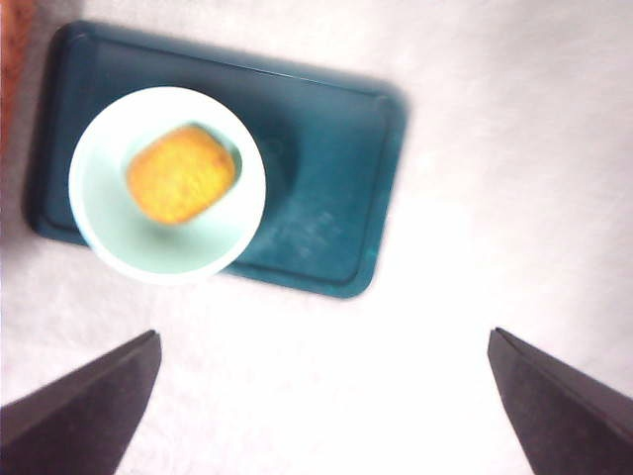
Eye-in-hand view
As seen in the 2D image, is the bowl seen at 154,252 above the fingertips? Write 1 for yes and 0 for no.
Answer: 1
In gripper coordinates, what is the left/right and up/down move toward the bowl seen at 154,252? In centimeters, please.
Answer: 11.6 to the left; 4.8 down
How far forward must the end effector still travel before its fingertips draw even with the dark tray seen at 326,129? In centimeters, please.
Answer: 23.6
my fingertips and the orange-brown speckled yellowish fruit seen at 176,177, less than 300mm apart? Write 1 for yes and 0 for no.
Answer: 1
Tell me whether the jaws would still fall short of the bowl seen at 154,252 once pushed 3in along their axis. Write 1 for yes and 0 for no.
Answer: 1
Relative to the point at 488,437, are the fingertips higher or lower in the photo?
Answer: higher
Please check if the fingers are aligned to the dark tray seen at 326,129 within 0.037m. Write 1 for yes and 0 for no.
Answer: 1
